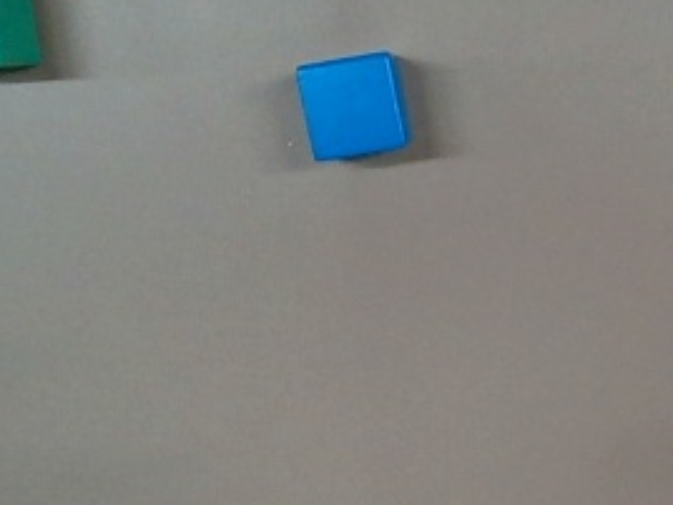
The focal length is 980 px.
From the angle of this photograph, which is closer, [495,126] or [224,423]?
[495,126]

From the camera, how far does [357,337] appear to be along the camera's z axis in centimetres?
59.8

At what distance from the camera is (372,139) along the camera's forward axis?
53.1cm

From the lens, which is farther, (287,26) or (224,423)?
(224,423)

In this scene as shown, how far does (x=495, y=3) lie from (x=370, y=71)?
8.9cm

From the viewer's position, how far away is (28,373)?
0.64 meters

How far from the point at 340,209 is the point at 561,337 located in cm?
15.2

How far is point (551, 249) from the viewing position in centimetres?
56.9

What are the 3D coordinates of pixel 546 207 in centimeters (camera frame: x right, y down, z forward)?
(12.3, -2.7, 56.6)

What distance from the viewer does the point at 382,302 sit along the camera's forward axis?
0.59m

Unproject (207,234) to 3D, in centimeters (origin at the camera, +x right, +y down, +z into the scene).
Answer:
(-7.4, -0.9, 60.3)

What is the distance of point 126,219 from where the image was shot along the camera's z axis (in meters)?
0.61

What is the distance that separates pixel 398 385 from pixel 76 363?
0.20m

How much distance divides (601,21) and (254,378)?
29.4 cm

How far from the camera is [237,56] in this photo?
582 millimetres

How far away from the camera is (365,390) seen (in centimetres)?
60.3

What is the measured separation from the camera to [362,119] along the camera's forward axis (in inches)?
20.83

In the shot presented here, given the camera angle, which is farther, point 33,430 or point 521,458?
point 33,430

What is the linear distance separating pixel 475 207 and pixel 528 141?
48 millimetres

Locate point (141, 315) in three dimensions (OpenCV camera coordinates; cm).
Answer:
(-11.5, 4.0, 61.9)

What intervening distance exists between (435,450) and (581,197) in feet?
0.59
